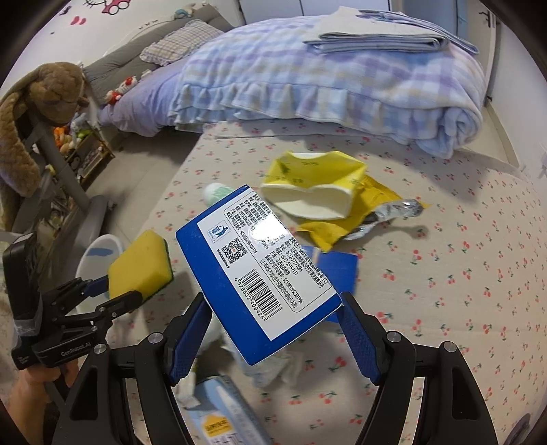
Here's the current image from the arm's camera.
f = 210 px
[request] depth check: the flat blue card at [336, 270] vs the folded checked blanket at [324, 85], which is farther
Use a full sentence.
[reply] Comparing the folded checked blanket at [324, 85] and the flat blue card at [336, 270], the more distant object is the folded checked blanket.
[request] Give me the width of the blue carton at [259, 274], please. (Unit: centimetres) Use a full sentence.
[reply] The width of the blue carton at [259, 274] is 5.6 cm.
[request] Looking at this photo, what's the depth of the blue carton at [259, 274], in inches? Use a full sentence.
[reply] The blue carton at [259, 274] sits 4.1 in from the camera.
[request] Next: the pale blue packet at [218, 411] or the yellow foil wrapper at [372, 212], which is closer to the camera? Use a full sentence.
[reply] Of the pale blue packet at [218, 411] and the yellow foil wrapper at [372, 212], the shallower in depth is the pale blue packet.
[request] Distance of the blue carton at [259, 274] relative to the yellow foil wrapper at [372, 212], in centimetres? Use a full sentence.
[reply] Between the yellow foil wrapper at [372, 212] and the blue carton at [259, 274], the distance is 16.0 cm.
